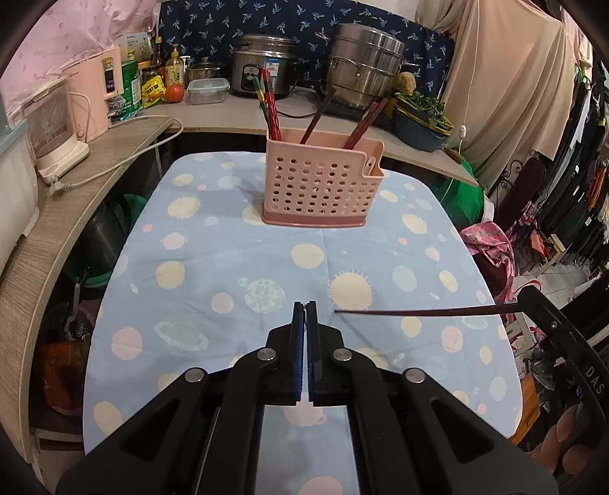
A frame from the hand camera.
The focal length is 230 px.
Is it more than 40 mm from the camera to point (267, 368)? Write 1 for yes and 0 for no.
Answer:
1
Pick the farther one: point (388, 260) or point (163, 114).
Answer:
Point (163, 114).
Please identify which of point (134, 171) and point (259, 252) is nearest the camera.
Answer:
Point (259, 252).
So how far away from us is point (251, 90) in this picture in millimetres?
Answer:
698 mm.
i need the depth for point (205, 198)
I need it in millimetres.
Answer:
399 mm.
